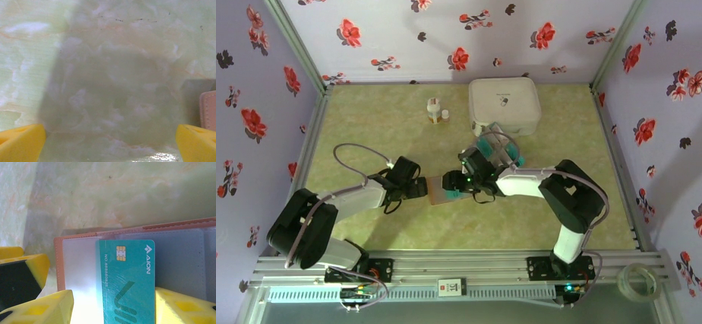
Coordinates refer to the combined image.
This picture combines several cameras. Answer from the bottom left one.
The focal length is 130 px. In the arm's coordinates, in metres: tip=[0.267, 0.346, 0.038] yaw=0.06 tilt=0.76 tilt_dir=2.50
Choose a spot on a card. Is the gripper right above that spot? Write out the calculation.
Card: at (126, 281)
Where the gripper would land: (114, 292)
Offset right in the picture ≈ 0.011 m
Offset up in the picture ≈ 0.009 m
Picture right, in the arm's axes = (cos(yaw), sin(yaw)) = (cos(0.06), sin(0.06)) = (0.998, 0.060)
Picture up, in the arm's axes = (-sin(yaw), cos(yaw)) = (-0.060, 0.998)
Move = offset right × picture right + offset up × picture up = 0.011 × (0.998, 0.060) + 0.009 × (-0.060, 0.998) = (0.010, 0.010) m
New position = tip + move = (0.267, 0.346) + (0.010, 0.010) = (0.277, 0.356) m
Length of the move = √(0.010² + 0.010²) = 0.014 m
Lined up (within 0.02 m)? 0.014 < 0.02, so yes
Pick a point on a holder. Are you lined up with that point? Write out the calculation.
Holder: at (182, 252)
Where the gripper would land: (114, 292)
Offset right in the picture ≈ 0.043 m
Offset up in the picture ≈ 0.028 m
Picture right, in the arm's axes = (cos(yaw), sin(yaw)) = (cos(0.06), sin(0.06)) = (0.998, 0.060)
Picture up, in the arm's axes = (-sin(yaw), cos(yaw)) = (-0.060, 0.998)
Move = offset right × picture right + offset up × picture up = 0.043 × (0.998, 0.060) + 0.028 × (-0.060, 0.998) = (0.041, 0.031) m
New position = tip + move = (0.267, 0.346) + (0.041, 0.031) = (0.308, 0.377) m
Length of the move = √(0.041² + 0.031²) = 0.051 m
Lined up (within 0.02 m)? 0.051 ≥ 0.02, so no
